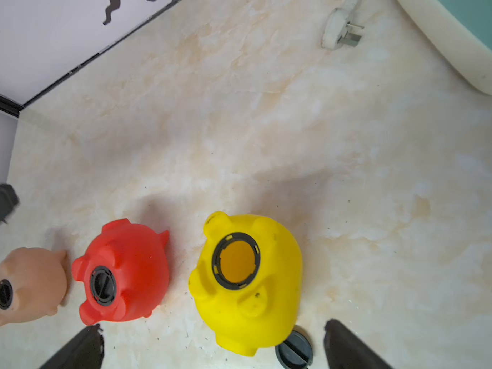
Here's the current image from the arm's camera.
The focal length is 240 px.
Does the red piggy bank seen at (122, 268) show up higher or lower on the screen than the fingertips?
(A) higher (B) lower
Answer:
(A)
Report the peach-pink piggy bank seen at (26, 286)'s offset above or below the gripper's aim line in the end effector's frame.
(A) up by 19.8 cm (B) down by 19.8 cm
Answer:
(B)
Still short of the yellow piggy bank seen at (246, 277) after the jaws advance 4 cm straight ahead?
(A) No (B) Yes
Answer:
(B)
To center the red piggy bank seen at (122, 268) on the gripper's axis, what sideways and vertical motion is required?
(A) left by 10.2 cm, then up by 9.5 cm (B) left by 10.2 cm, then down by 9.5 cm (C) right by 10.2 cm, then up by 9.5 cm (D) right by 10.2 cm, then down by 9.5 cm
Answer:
(B)
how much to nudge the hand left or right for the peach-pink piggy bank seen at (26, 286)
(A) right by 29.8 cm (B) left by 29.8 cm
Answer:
(B)
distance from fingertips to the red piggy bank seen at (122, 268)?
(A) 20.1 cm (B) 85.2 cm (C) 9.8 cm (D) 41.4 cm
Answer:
(A)
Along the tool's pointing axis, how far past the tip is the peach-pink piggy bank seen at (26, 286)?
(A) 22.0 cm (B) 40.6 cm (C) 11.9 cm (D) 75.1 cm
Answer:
(A)
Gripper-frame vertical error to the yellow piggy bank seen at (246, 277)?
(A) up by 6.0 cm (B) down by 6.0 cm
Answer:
(B)
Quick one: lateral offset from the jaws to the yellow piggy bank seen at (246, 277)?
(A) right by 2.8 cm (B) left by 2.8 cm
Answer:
(A)
